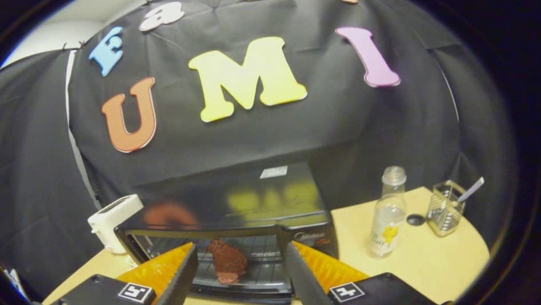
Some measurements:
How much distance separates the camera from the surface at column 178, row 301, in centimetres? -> 5.9 cm
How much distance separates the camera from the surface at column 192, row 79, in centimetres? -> 57.6 cm
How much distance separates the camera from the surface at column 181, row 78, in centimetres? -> 57.1 cm
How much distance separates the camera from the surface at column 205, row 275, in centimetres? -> 25.5 cm
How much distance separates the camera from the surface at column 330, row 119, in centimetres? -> 57.7 cm
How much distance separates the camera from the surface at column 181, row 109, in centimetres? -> 58.4 cm
